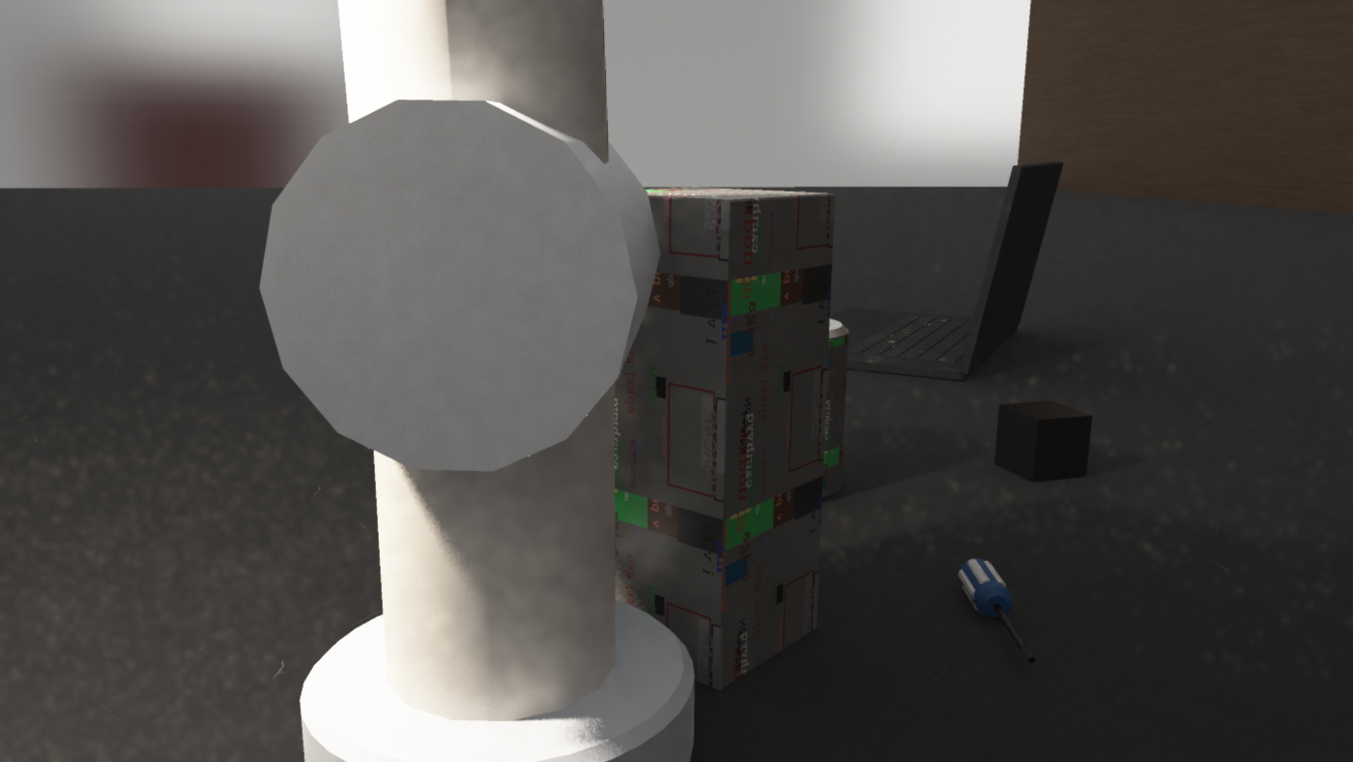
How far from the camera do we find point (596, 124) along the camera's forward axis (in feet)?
1.09

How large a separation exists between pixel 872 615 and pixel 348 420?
29.4cm

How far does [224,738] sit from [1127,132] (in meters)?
4.99

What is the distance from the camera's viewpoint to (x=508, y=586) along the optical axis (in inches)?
13.27

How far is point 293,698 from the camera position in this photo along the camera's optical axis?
427 millimetres

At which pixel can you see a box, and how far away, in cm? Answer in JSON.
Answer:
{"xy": [727, 425], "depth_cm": 41.1}

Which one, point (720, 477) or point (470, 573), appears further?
point (720, 477)

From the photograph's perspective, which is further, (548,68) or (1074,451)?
(1074,451)

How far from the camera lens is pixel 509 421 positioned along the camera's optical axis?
30.5 cm

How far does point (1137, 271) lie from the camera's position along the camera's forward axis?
1896 millimetres

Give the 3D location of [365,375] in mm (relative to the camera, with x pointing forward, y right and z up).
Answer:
(304, -90, 2)

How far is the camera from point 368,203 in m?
0.29

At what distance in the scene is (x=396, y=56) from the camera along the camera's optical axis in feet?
0.99

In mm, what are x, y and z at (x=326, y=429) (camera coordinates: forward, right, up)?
(819, -273, -38)

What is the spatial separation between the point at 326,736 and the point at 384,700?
2.4cm

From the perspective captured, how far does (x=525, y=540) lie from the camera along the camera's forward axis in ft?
1.10

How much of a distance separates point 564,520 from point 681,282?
0.379 ft

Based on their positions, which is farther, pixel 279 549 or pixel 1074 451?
pixel 1074 451
